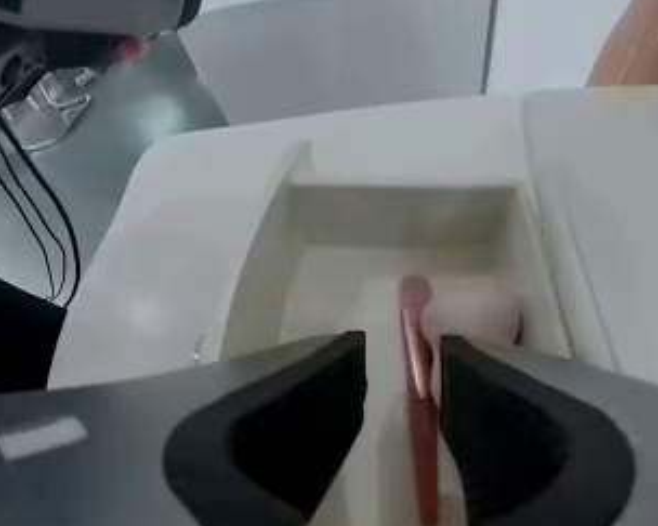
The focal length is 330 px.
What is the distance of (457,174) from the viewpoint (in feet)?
0.646

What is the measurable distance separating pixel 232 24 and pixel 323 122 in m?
0.444

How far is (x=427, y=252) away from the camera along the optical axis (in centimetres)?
16.2

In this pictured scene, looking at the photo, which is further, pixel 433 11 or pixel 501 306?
pixel 433 11

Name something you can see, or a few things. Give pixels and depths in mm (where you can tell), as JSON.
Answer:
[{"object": "slim pink-red makeup stick", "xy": [418, 468]}, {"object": "small vanity drawer", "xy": [260, 232], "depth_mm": 125}]

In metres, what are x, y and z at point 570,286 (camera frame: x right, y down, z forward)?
(0.063, 0.009, 0.073)

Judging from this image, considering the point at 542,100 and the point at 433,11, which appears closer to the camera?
the point at 542,100

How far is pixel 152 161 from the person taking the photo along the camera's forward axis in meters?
0.284

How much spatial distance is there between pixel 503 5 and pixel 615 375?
58.8 centimetres

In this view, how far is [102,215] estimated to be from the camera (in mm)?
1554

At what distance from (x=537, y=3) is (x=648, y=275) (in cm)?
43.6

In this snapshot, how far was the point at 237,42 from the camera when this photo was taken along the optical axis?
21.20 inches

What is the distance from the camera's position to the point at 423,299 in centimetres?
15.5

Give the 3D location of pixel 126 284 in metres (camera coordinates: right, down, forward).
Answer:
(-0.141, 0.020, 0.225)

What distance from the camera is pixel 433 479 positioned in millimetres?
124

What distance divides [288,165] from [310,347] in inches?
2.88

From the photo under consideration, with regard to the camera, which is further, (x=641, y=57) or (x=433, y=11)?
(x=433, y=11)

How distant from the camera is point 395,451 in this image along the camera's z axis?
0.448 feet
